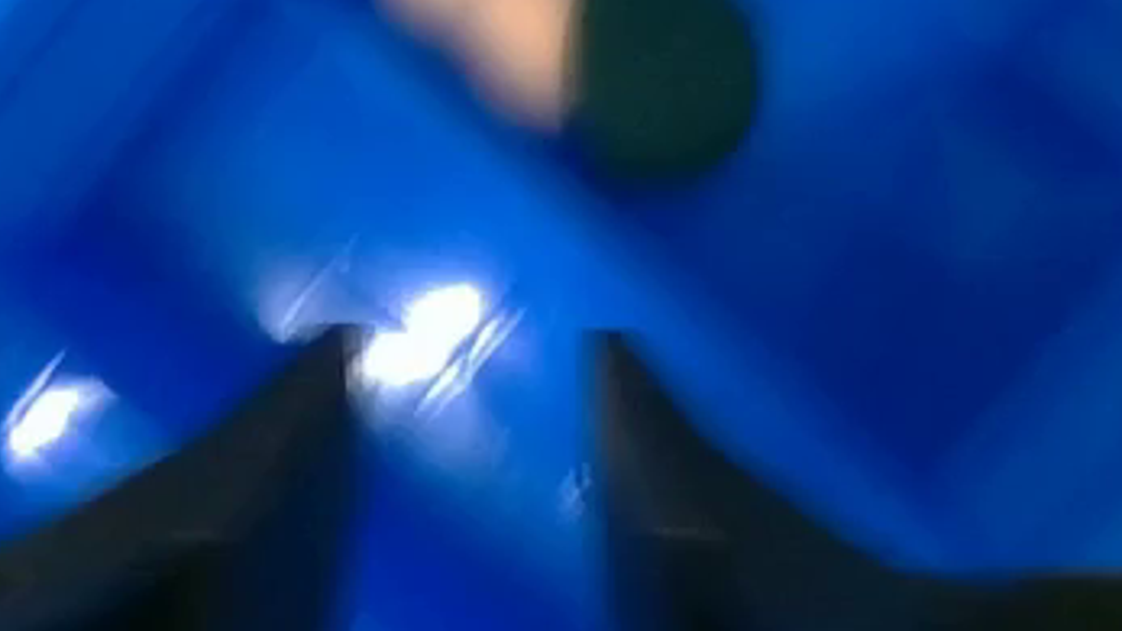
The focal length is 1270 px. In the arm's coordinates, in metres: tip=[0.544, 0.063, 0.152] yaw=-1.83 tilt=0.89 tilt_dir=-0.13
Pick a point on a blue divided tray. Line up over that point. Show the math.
Blue divided tray: at (1055, 228)
Spot straight below the gripper: (586, 291)
Error right in the image ≈ 0.096 m
Error up in the image ≈ 0.014 m
Image right, in the arm's axes = (cos(yaw), sin(yaw)) = (cos(-1.83), sin(-1.83)) = (-0.256, -0.967)
Image up, in the arm's axes = (-sin(yaw), cos(yaw)) = (0.967, -0.256)
Move = error right × image right + error up × image up = 0.096 × (-0.256, -0.967) + 0.014 × (0.967, -0.256) = (-0.011, -0.096) m
New position = tip + move = (0.544, 0.063) + (-0.011, -0.096) = (0.533, -0.033) m
Length of the move = √((-0.011)² + (-0.096)²) = 0.097 m
Lined up to begin with (within 0.02 m)? 0.097 ≥ 0.02, so no
